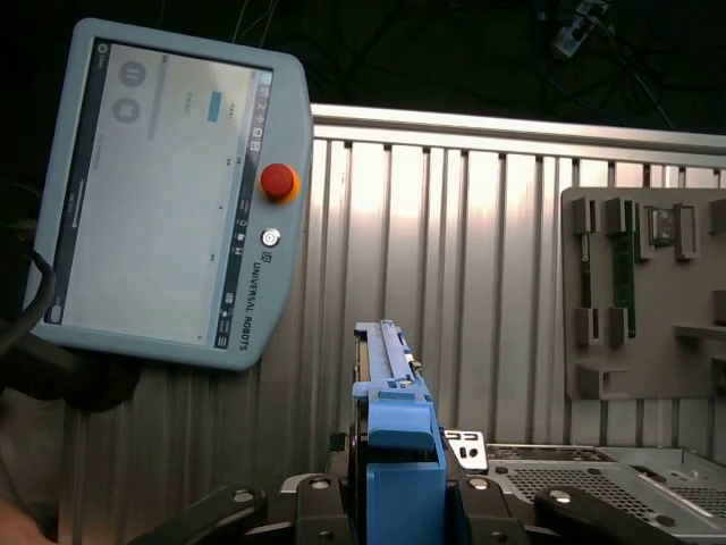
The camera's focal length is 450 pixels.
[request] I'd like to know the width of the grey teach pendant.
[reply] 232 millimeters
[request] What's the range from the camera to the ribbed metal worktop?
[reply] 457 millimeters
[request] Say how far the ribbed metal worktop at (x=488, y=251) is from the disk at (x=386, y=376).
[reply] 339 millimeters
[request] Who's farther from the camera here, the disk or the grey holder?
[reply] the grey holder
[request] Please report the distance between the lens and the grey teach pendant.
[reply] 407 millimeters
